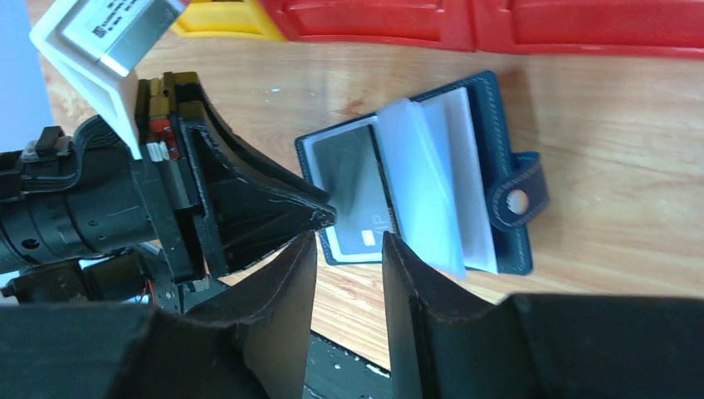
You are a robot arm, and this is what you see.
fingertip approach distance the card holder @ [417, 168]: 5.5 centimeters
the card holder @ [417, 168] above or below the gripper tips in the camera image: Above
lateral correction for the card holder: Right 4.3 centimeters
